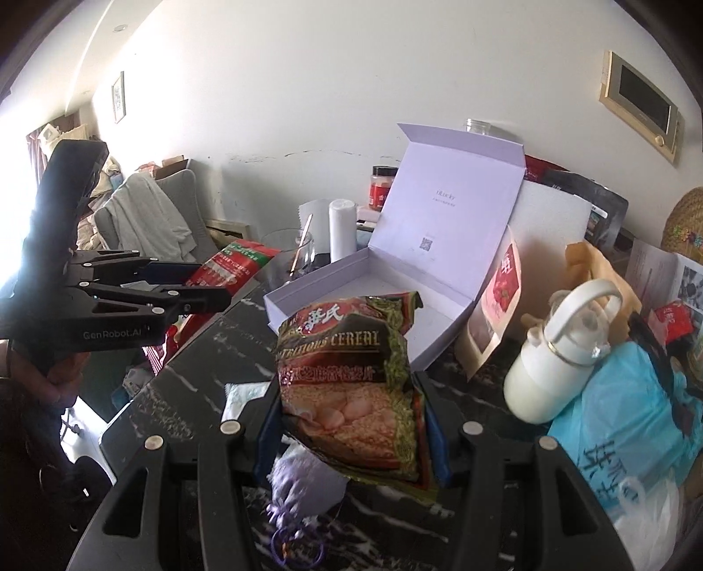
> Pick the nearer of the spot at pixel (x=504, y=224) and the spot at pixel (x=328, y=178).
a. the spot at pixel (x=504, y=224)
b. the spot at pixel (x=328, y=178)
a.
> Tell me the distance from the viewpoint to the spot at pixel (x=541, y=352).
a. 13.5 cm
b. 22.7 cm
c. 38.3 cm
b.
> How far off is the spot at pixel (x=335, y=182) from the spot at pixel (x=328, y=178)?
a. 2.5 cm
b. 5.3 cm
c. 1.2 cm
a.
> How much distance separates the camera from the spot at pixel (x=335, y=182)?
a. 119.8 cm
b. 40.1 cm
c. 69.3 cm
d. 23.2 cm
c.
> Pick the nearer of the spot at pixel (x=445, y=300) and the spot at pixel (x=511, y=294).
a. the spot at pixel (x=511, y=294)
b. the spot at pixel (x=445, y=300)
a.
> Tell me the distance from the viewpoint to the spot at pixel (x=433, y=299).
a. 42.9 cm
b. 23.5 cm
a.
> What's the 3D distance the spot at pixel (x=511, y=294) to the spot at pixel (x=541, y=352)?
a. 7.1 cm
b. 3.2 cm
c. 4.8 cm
a.
